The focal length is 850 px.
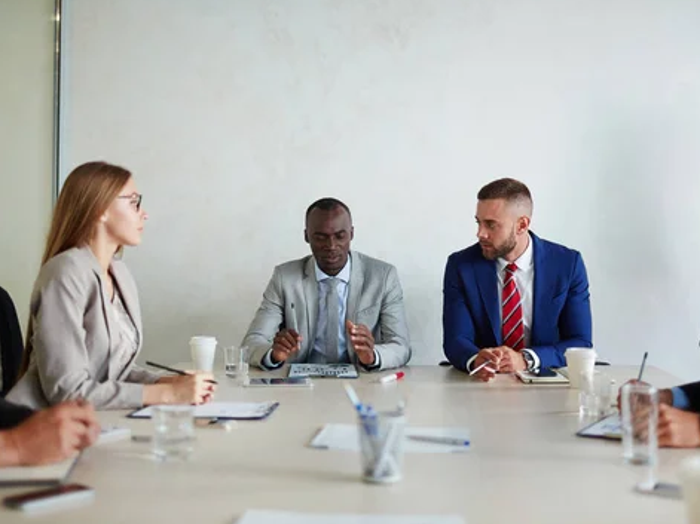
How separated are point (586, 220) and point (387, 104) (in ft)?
3.83

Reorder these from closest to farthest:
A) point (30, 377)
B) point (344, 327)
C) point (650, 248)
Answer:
point (30, 377), point (344, 327), point (650, 248)

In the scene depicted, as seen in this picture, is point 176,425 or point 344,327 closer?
point 176,425

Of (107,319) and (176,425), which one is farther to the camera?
(107,319)

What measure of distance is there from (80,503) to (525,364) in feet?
6.15

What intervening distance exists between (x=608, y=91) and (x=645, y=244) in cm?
80

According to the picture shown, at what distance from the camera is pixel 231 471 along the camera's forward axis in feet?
5.37

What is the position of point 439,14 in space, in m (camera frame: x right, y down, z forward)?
(0.45, -1.25, 4.26)

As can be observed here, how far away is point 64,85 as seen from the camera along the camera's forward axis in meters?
4.34

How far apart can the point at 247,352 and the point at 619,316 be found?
2197 millimetres

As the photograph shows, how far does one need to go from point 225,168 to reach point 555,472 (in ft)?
9.91

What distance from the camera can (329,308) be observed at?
11.7 feet

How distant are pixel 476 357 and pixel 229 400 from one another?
0.95 m

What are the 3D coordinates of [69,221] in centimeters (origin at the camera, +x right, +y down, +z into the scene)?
(-82, -12, 250)

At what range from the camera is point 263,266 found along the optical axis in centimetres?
436

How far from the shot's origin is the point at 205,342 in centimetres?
278

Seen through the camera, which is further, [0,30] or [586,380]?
[0,30]

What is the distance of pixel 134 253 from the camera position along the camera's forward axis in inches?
172

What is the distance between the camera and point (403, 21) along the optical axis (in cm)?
426

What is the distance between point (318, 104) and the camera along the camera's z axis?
14.1ft

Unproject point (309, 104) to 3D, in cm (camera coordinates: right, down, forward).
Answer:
(-20, -80, 431)

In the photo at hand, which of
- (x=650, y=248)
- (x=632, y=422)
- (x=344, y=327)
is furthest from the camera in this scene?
(x=650, y=248)

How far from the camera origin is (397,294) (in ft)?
11.7
